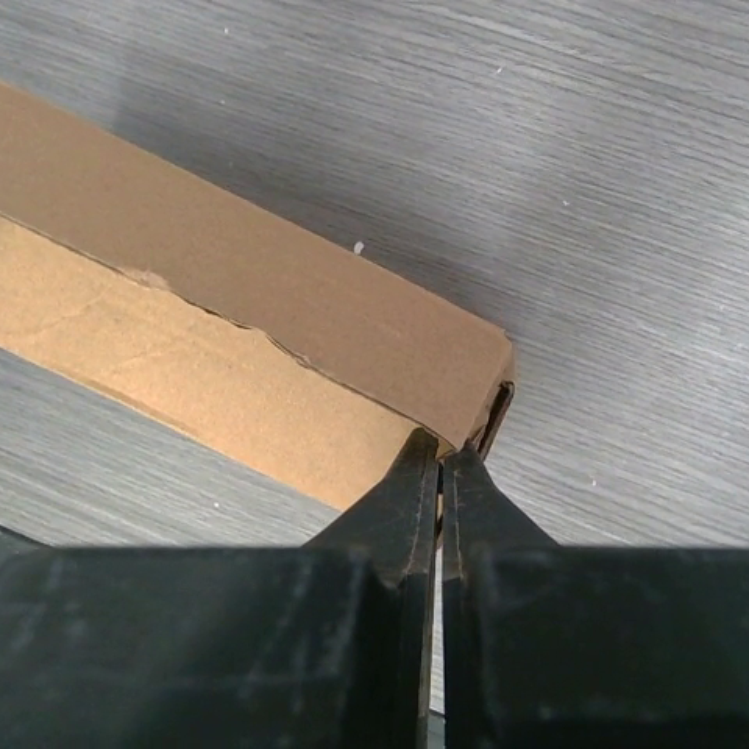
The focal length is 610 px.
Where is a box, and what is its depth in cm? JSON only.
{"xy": [103, 264], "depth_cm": 15.1}
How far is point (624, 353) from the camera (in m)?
0.236
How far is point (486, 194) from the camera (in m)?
0.231
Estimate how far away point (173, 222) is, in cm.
15.6
